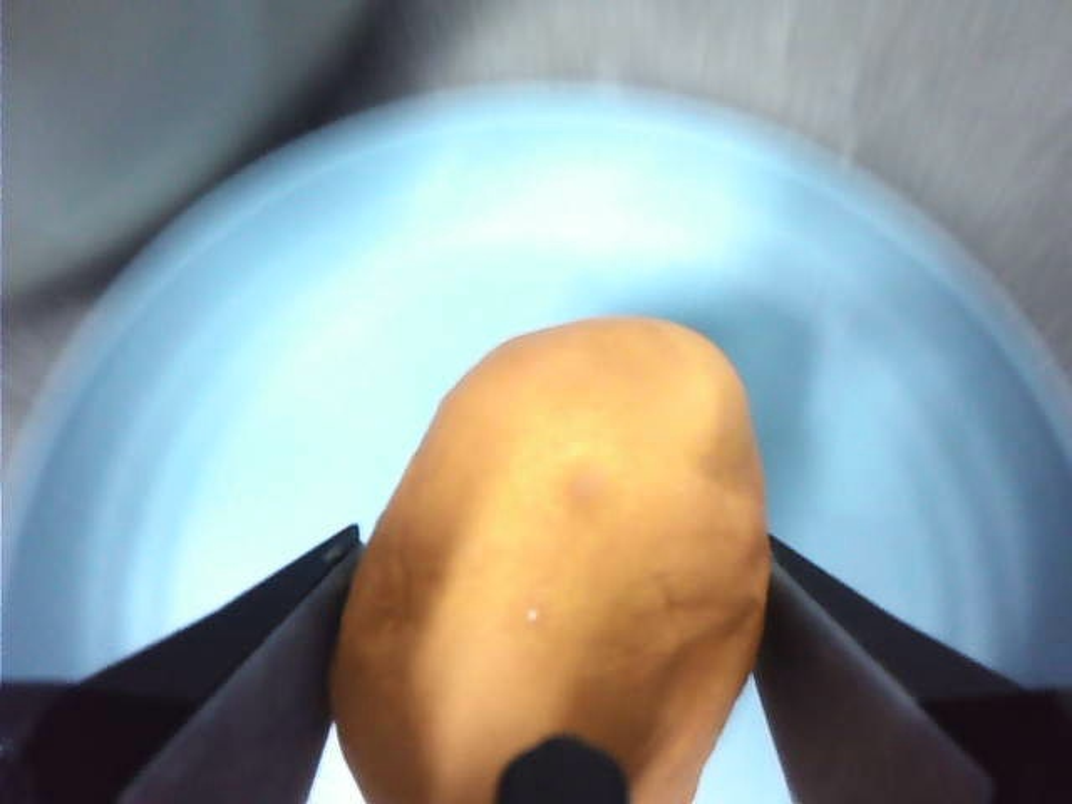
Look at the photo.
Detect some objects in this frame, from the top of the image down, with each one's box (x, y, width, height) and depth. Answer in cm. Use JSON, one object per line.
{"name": "gray object", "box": [3, 0, 364, 305], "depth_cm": 12.9}
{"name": "light blue plate", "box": [3, 87, 1069, 595], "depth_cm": 16.7}

